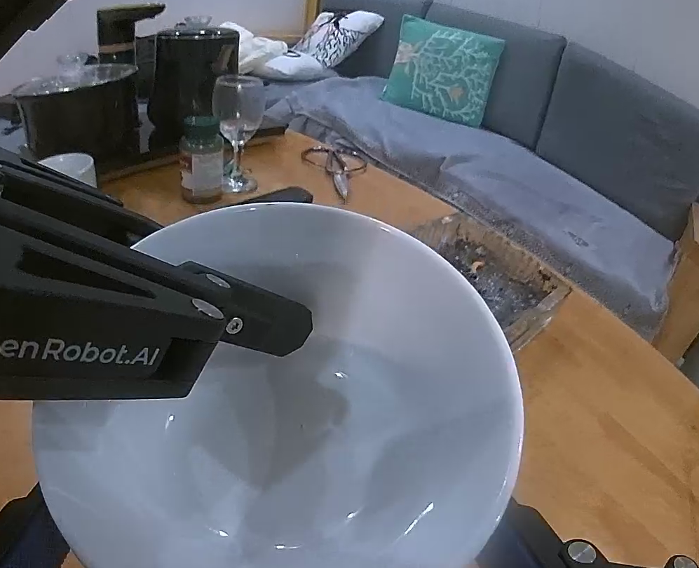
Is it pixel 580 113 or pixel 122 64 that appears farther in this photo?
pixel 580 113

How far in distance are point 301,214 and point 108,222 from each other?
6.2 cm

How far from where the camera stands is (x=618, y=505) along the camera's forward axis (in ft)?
0.81

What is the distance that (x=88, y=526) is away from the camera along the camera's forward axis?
0.07 meters

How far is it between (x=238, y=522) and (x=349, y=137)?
1.18m

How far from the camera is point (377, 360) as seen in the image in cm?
14.4

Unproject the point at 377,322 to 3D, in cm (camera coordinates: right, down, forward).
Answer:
(0.9, 1.3, 14.4)

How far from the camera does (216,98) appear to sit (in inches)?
16.91

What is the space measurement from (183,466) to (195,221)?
0.08 metres

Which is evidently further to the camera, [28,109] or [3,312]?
[28,109]

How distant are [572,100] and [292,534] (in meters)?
1.56

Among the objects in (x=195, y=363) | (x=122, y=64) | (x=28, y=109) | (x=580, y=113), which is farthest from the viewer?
(x=580, y=113)

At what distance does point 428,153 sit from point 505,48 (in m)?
0.71

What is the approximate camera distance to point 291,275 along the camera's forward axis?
0.14 metres

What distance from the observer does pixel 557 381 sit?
33.9 cm

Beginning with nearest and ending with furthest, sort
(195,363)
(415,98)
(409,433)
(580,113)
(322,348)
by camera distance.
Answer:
1. (195,363)
2. (409,433)
3. (322,348)
4. (580,113)
5. (415,98)

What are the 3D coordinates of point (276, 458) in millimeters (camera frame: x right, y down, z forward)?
(-22, 56, 129)

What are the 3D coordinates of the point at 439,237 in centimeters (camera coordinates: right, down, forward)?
(9.2, -4.8, 43.2)

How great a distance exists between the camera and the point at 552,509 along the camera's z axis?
0.784ft

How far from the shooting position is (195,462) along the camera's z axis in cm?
11.9

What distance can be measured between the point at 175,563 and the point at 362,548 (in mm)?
50

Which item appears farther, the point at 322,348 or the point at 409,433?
the point at 322,348

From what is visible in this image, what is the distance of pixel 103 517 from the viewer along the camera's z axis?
0.08m
